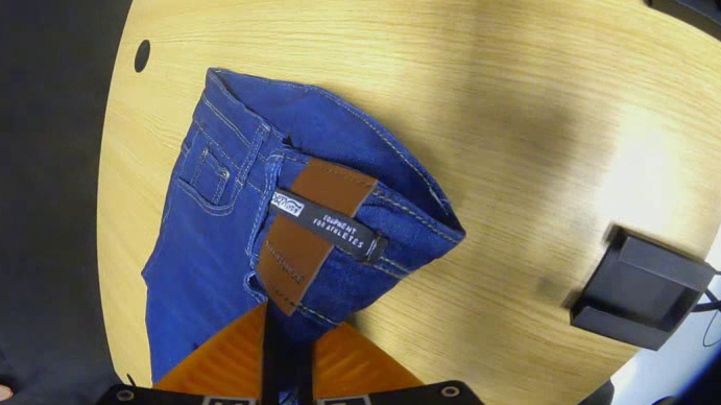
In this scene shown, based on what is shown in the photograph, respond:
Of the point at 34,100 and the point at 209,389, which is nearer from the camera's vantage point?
the point at 209,389

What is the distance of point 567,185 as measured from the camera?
0.130 metres

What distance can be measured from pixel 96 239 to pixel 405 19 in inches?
26.74

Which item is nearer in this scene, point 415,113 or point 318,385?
point 318,385

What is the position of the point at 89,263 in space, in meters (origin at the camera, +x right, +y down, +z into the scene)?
(-0.530, 0.150, 0.520)

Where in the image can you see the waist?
[330, 220]

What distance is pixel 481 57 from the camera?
145 mm

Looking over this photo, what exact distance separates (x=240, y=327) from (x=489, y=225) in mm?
116

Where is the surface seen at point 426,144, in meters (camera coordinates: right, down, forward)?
(0.033, -0.032, 0.166)

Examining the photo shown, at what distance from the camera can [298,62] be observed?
0.206 metres

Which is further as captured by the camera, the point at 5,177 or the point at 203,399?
the point at 5,177

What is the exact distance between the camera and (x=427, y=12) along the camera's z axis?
155mm

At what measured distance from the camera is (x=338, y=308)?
11.7cm

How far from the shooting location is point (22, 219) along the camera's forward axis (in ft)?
1.212

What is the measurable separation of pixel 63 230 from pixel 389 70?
64.1 centimetres

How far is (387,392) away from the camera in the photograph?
0.245ft

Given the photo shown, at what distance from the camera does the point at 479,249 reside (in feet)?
0.508

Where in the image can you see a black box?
(638,288)

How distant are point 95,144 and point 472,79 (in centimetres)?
61.9
